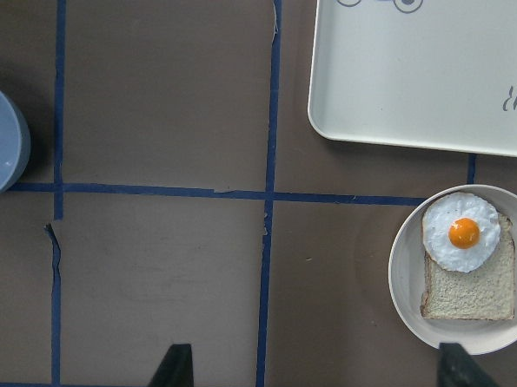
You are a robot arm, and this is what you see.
Prompt: Suppose another picture is butted against this photo's right edge. Is the plate at pixel (481, 337) nearer that shared border than the opposite edge?
Response: yes

Prompt: If the photo were rotated 180 degrees, which side would the plate at pixel (481, 337) end up on, left or right?
Response: left

